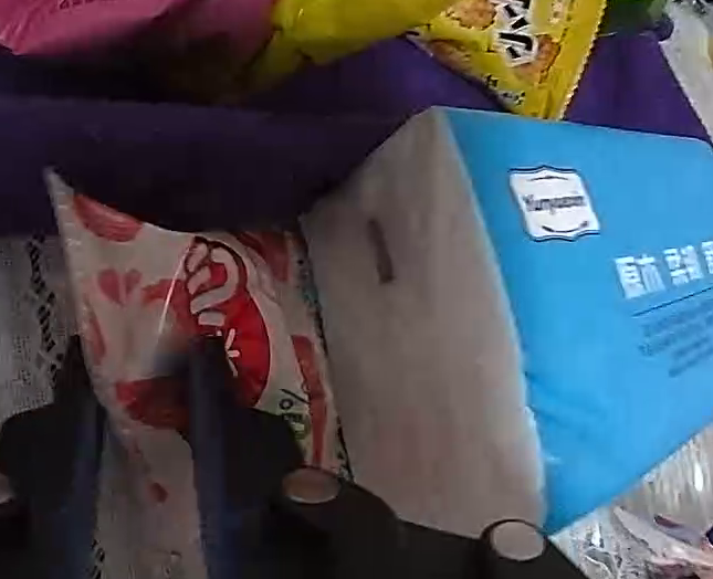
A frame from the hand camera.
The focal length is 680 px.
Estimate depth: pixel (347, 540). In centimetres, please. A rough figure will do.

8 centimetres

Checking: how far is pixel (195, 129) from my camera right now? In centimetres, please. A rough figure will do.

12 centimetres

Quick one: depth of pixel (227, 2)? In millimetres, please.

115 millimetres

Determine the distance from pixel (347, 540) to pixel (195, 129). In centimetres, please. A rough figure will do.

8 centimetres

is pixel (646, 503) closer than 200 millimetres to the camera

no

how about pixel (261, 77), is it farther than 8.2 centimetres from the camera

yes

